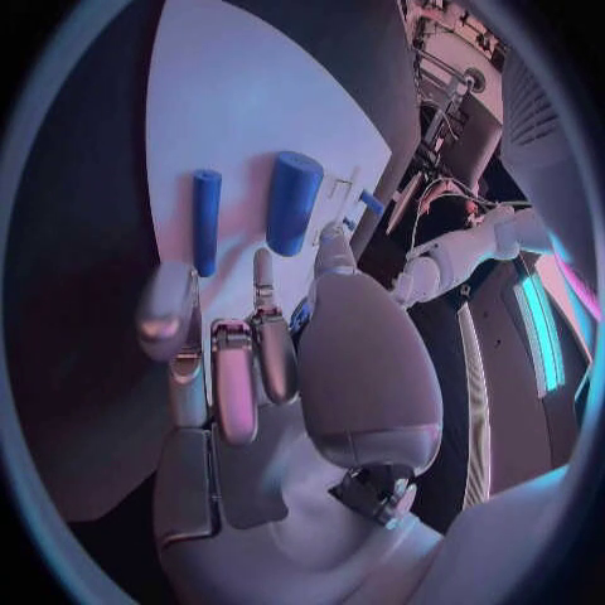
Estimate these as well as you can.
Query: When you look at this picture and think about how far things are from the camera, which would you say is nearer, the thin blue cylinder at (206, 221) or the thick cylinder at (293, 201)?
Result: The thin blue cylinder.
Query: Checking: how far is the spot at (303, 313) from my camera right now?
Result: 372 mm.
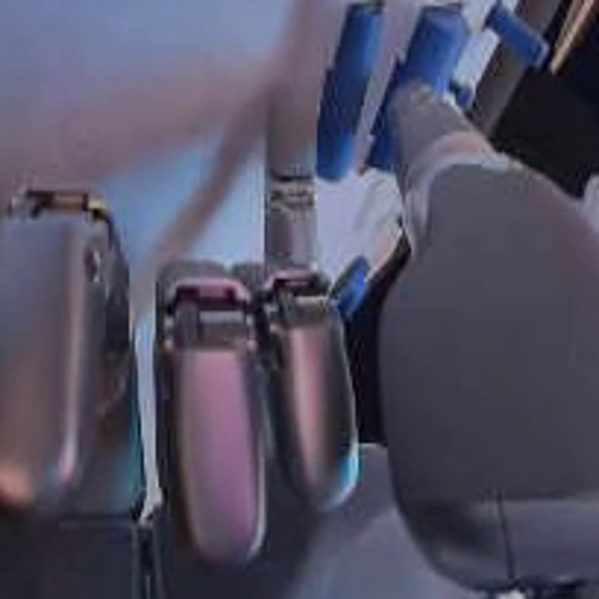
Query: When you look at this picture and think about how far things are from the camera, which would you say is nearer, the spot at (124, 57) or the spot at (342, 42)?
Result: The spot at (124, 57).
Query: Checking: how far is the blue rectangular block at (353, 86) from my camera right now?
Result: 115 mm.
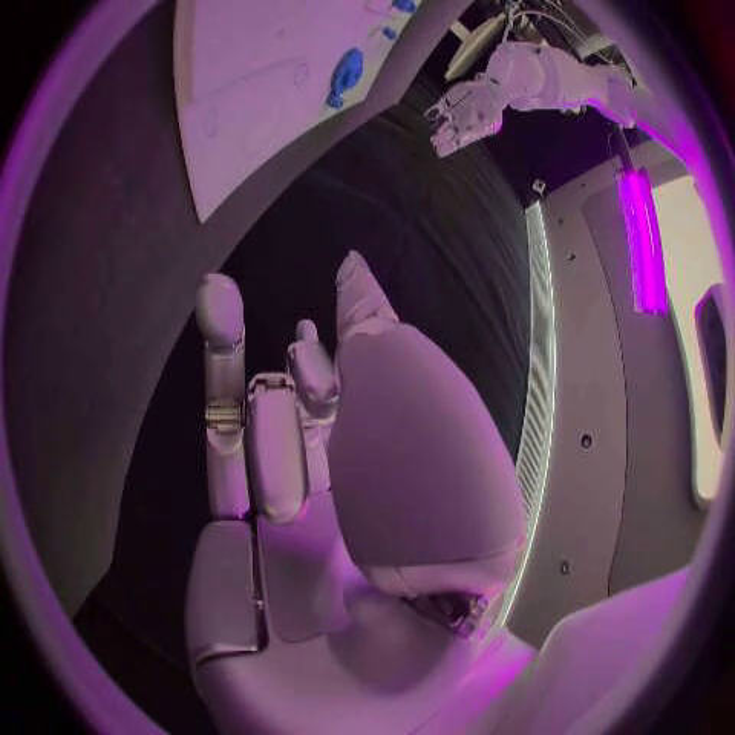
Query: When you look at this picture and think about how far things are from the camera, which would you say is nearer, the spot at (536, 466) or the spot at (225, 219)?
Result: The spot at (225, 219).
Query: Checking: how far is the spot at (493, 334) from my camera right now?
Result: 1206 mm.
